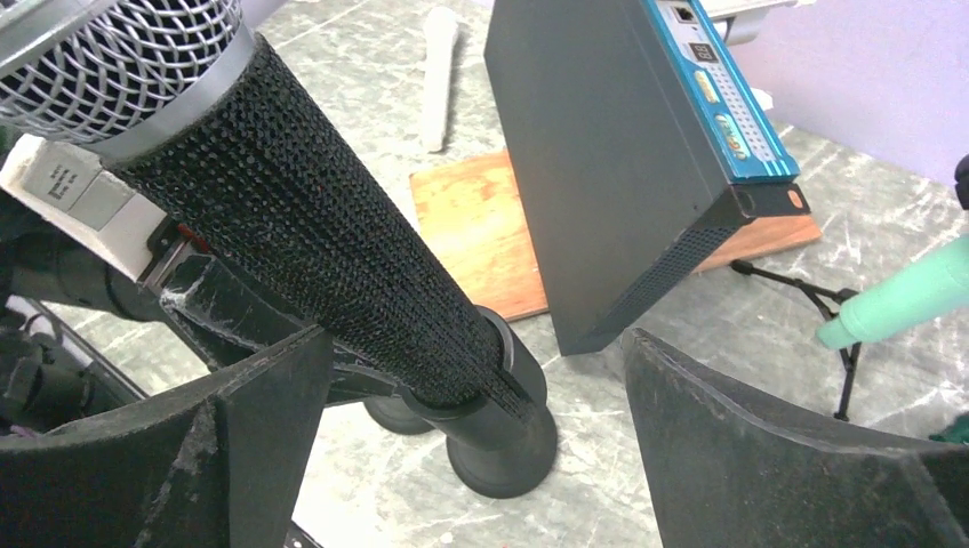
Which direction and how far sideways to align the fingertips with the microphone at <143, 80>?
Answer:
Centering the tool tip on the microphone at <143, 80> calls for a sideways translation of 4.8 cm left.
